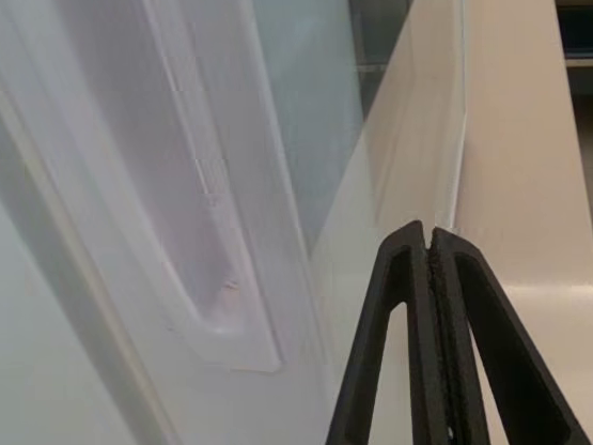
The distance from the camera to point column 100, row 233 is 13 centimetres.
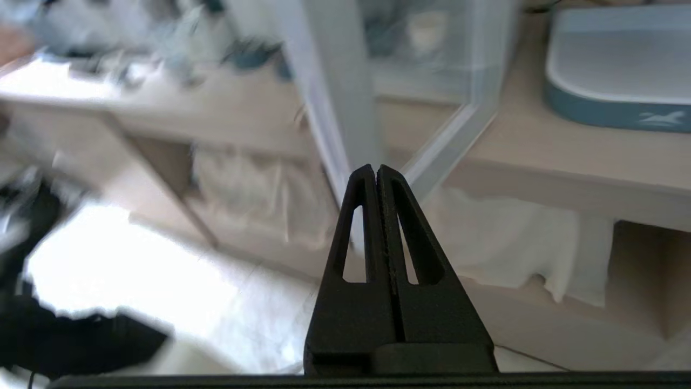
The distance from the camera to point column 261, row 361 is 140 centimetres.
